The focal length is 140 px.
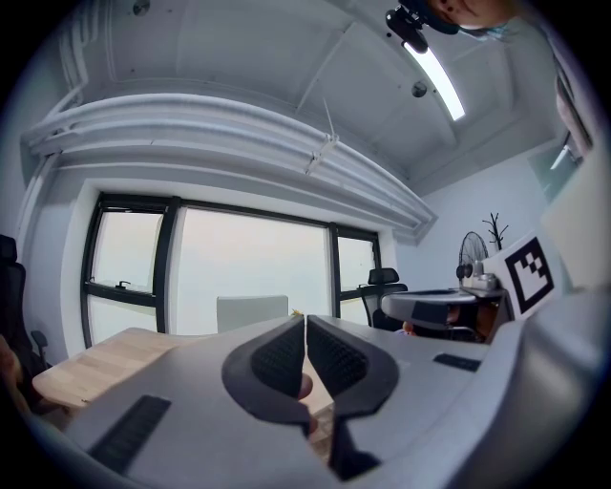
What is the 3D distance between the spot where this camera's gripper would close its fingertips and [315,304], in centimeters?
155.9

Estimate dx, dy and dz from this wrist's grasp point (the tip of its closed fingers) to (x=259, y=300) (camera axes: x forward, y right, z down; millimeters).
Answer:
(345, -159, 137)

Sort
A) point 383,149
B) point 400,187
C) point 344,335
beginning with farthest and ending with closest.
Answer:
1. point 383,149
2. point 400,187
3. point 344,335

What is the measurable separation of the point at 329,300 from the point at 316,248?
0.62 m

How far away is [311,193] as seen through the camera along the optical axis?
141.0 cm

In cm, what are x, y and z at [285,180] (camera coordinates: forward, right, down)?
(129.9, -17.4, -59.4)

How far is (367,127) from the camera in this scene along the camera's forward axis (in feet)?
6.03

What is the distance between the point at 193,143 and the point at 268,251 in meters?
1.14

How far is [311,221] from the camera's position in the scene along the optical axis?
1.69m

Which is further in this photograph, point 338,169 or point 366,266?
point 366,266

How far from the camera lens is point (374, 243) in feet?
7.07

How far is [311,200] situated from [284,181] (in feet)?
1.04

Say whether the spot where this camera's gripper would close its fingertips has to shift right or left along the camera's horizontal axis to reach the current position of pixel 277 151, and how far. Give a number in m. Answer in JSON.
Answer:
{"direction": "left", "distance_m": 0.205}

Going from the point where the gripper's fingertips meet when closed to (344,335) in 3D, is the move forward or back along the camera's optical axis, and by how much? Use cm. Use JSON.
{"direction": "back", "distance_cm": 3.9}

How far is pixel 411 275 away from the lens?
6.989 ft

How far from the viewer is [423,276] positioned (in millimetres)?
2201

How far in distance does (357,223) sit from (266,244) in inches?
46.45

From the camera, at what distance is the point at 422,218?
220.3 centimetres

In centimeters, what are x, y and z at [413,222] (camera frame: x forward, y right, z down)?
(236.2, 208.9, -41.3)

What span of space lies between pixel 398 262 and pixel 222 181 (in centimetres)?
237.4

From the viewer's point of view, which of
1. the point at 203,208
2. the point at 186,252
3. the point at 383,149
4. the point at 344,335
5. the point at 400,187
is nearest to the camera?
the point at 344,335

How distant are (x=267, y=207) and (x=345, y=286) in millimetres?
1298

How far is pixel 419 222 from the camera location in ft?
7.60

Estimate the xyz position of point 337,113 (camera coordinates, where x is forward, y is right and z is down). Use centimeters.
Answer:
(164.2, 47.9, -188.8)

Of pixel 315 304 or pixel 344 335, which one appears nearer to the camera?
pixel 344 335

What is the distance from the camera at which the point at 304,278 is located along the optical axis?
154.4cm
